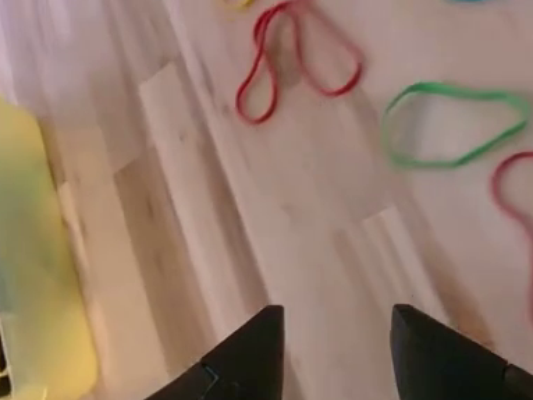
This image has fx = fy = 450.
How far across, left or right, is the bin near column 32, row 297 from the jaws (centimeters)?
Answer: left by 18.7
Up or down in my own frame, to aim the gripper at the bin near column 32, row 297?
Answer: down
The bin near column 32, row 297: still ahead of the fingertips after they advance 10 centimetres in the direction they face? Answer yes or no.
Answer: yes
